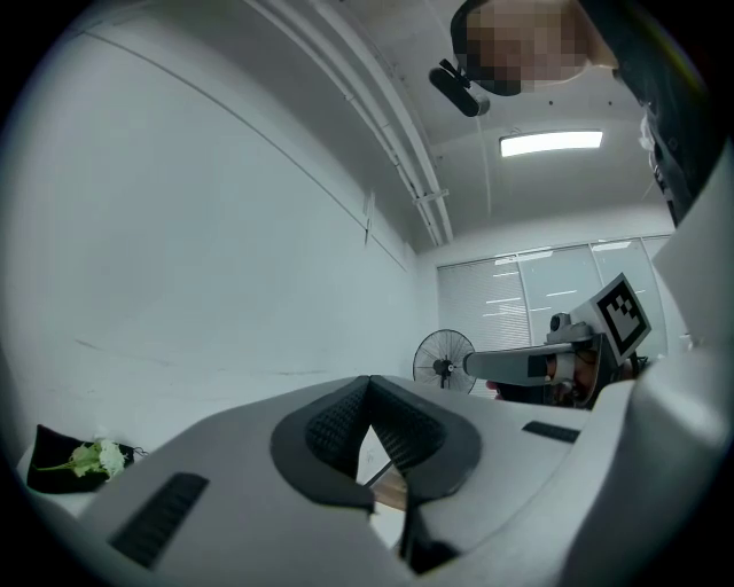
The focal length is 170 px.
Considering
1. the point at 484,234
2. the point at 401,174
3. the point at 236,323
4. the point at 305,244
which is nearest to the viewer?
the point at 236,323

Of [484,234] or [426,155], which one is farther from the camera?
[484,234]

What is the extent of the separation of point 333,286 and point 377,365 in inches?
28.20

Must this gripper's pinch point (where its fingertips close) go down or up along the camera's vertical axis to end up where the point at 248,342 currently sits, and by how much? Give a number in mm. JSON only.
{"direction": "down", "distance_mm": 123}

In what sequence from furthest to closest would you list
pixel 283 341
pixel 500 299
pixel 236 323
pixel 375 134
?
pixel 500 299
pixel 375 134
pixel 283 341
pixel 236 323

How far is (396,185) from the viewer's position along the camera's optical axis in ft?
7.38

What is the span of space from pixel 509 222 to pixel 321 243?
262.8cm

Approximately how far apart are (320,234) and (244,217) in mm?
424

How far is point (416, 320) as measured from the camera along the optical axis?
216.3 cm

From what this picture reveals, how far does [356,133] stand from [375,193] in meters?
0.76

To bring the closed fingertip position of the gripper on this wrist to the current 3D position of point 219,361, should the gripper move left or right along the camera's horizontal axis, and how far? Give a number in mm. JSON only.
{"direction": "left", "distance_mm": 505}

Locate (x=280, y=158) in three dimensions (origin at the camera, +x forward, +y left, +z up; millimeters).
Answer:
(722, 454, 717)

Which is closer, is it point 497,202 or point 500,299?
point 500,299

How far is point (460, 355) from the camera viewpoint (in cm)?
158.1

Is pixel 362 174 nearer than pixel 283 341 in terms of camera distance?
No

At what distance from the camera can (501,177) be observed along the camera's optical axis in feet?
6.24

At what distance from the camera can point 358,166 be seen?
141.4 cm

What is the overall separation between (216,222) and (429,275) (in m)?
2.36

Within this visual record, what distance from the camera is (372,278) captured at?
1361 millimetres

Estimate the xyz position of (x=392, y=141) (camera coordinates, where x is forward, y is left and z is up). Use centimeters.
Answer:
(109.1, -20.2, 119.6)

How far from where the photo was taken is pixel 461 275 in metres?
2.17

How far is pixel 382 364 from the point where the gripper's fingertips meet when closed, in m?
1.33

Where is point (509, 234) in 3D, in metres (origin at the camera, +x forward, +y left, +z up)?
(1.943, -1.977, 0.837)

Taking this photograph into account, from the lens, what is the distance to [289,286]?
746 millimetres

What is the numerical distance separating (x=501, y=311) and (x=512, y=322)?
0.610ft

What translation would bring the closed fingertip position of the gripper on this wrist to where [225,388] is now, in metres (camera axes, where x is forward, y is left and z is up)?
(0.349, 0.495, -0.269)

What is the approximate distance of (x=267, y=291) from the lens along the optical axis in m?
0.66
